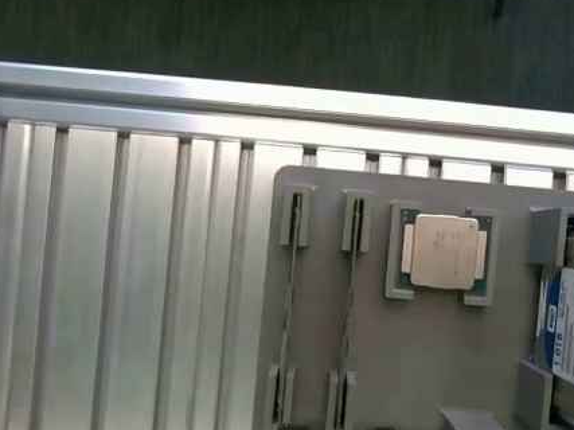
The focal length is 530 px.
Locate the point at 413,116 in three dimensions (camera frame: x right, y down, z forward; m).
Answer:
(0.081, -0.063, 0.337)

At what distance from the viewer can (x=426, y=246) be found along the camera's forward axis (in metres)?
0.309

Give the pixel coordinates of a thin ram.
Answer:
(348, 308)

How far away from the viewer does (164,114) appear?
0.345 meters

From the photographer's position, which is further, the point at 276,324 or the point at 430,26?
the point at 430,26

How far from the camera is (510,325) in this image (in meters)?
0.316

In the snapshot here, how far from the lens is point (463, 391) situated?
316mm

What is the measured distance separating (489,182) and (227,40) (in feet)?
3.237

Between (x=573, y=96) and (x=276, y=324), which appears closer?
(x=276, y=324)

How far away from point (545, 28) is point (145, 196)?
1163mm

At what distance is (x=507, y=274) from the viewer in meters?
0.318

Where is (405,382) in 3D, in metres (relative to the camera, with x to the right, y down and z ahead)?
(0.073, 0.103, 0.317)

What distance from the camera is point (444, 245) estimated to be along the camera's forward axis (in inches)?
12.15

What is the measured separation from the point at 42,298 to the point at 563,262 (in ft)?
1.037

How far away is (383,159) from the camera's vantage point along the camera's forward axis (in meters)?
0.336

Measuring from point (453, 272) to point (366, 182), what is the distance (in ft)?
0.250

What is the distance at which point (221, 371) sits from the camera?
332mm

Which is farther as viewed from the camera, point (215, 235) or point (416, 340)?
point (215, 235)
